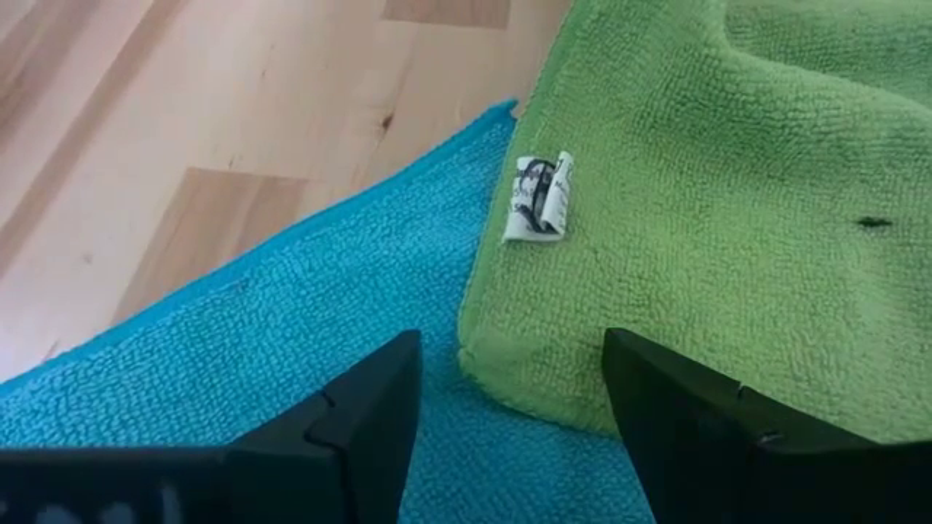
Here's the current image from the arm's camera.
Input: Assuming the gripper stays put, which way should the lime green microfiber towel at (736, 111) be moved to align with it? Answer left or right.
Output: left
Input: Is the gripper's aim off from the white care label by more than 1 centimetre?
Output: Yes
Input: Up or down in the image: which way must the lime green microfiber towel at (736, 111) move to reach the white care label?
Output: down
